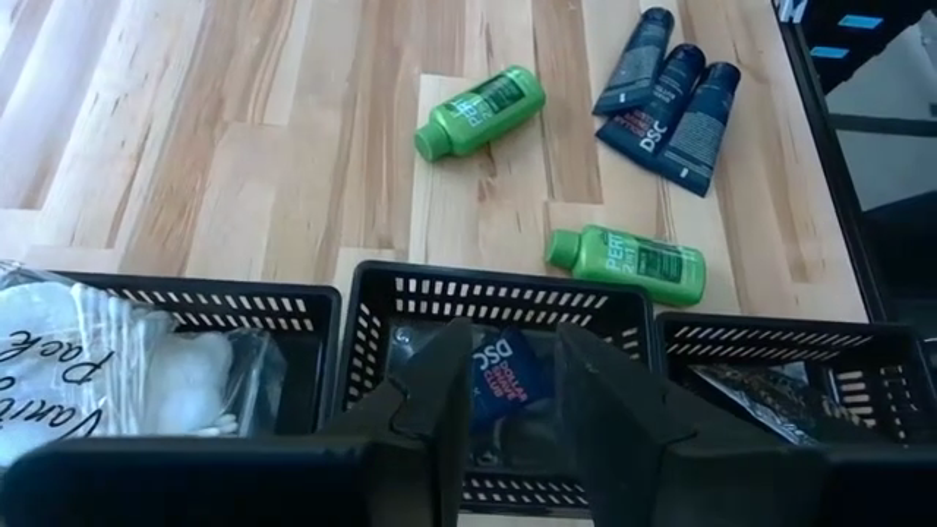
Question: If the image were wrongly displayed as its mirror image, which way would one look from the blue tube at x=630, y=88 to find the green bottle at x=486, y=110, right or left?
Answer: Right

Question: Scanning the image right to left, which of the green bottle at x=486, y=110 or the blue tube at x=630, y=88 would the arm reach last?
Answer: The green bottle

